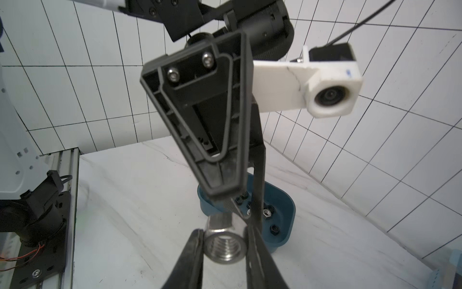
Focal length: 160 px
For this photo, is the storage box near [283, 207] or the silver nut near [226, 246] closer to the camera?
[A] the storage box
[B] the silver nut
B
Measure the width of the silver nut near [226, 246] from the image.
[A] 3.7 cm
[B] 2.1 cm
B
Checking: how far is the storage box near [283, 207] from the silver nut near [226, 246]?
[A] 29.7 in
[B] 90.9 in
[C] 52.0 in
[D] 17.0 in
D
